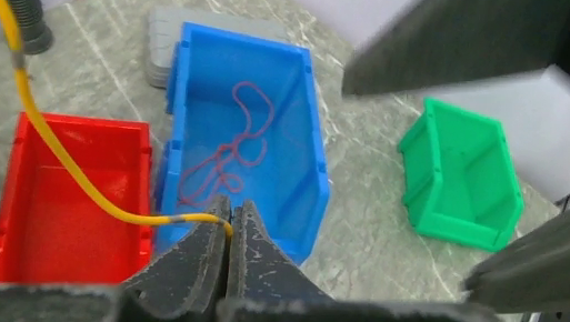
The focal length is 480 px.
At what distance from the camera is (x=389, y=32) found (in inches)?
5.54

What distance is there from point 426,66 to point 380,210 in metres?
0.48

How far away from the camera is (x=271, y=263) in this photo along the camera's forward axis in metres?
0.09

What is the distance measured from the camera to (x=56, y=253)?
44.2 cm

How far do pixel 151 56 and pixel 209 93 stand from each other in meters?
0.08

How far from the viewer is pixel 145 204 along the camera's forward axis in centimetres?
42.3

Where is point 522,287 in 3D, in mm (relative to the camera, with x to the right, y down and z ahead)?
(44, 23, 91)

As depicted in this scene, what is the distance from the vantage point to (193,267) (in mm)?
89

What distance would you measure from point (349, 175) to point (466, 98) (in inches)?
11.07

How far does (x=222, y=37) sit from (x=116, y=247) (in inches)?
9.95

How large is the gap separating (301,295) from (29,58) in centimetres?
59.4

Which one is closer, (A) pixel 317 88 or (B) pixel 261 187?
(B) pixel 261 187

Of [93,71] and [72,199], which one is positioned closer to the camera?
[72,199]

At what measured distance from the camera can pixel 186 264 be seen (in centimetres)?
9.0

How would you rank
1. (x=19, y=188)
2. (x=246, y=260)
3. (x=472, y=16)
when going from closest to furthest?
(x=246, y=260) < (x=472, y=16) < (x=19, y=188)

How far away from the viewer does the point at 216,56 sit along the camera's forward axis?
55.3cm

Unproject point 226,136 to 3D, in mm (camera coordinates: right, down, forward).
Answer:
(-73, -31, 591)

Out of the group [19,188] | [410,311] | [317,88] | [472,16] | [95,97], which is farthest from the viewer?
[317,88]

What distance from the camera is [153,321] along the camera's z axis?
0.04 m

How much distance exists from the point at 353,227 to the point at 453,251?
5.44 inches

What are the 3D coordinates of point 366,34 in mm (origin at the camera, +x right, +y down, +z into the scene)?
(137, -215, 820)

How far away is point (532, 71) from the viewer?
0.532 feet

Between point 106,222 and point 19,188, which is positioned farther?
point 106,222
